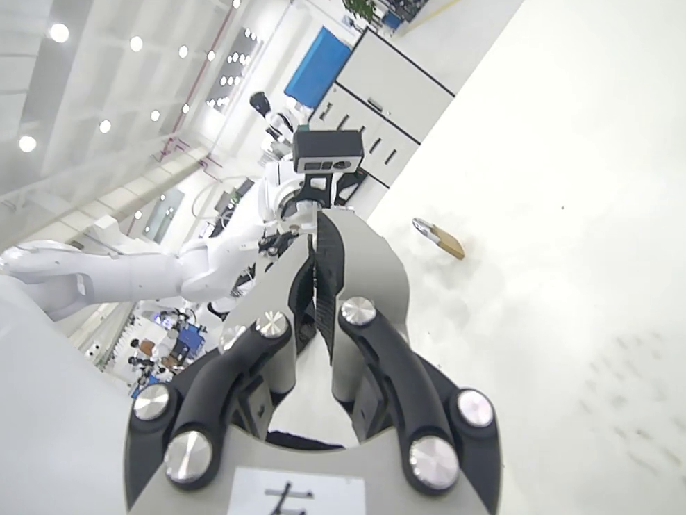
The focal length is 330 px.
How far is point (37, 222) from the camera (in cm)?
467.0
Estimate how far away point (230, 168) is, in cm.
643.1
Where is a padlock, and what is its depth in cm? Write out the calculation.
Pixel: (440, 240)
Edges: (413, 219), (464, 255)
Apparent span = √((464 − 413)² + (255 − 219)²) = 62 px
True span ≈ 6.7 cm
Depth = focal length × true span ÷ apparent span = 330 × 6.7 ÷ 62 = 35.7 cm
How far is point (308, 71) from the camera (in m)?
2.525
